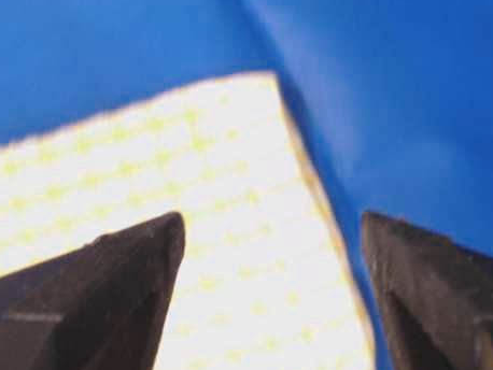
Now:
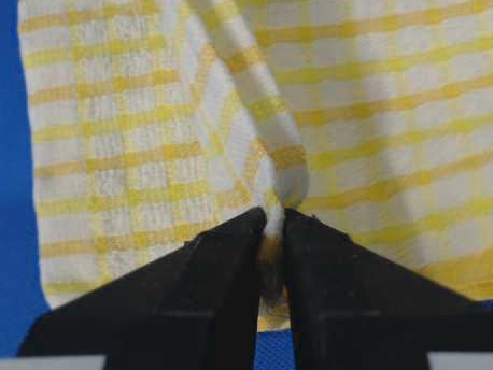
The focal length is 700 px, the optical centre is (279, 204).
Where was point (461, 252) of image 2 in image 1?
out of view
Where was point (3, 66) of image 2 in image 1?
out of view
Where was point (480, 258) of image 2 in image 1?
out of view
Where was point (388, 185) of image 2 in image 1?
out of view
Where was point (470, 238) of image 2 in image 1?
out of view
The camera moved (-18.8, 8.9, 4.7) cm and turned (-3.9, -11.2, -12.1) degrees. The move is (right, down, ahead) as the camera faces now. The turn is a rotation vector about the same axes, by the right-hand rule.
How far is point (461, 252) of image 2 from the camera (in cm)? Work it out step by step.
Same point in image 1: out of view, so can't triangulate
Depth by eye ~ 19.9 cm
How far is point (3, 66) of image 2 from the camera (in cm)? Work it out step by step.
Same point in image 1: out of view, so can't triangulate
Depth by eye ~ 25.1 cm
